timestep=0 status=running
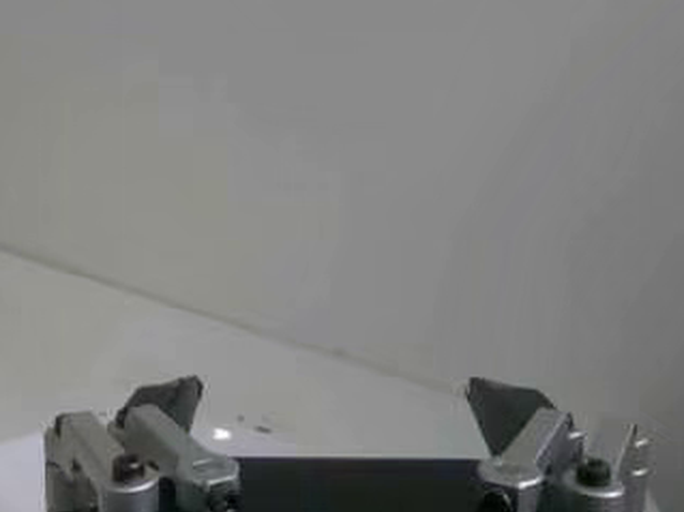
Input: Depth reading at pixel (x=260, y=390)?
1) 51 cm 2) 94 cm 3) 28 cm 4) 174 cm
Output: 1) 51 cm
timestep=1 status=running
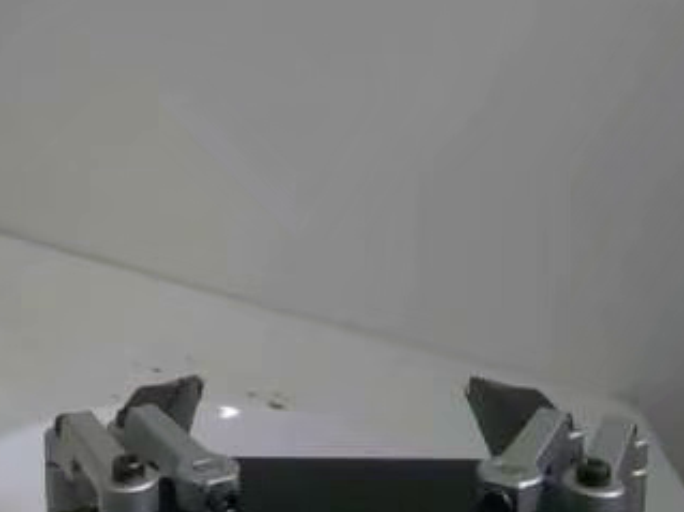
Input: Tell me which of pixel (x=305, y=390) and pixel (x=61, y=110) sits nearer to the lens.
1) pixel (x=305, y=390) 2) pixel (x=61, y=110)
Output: 1) pixel (x=305, y=390)
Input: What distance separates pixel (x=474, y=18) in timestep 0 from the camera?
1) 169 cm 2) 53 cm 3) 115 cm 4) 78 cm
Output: 2) 53 cm
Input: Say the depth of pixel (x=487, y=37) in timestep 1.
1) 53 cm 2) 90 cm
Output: 1) 53 cm
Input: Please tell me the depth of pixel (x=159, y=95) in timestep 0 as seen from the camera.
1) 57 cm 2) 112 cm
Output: 1) 57 cm
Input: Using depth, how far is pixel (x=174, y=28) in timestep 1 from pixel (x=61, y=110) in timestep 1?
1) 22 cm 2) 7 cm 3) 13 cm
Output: 3) 13 cm
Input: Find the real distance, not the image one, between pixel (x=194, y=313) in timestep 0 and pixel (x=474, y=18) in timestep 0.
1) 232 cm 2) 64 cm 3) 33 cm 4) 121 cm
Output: 3) 33 cm
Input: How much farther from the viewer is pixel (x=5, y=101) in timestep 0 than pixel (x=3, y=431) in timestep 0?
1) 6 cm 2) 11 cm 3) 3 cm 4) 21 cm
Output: 4) 21 cm
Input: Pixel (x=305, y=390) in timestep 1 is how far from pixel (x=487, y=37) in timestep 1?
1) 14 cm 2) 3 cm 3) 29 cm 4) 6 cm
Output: 3) 29 cm
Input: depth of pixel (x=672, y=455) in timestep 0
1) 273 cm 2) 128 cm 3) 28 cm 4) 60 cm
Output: 4) 60 cm
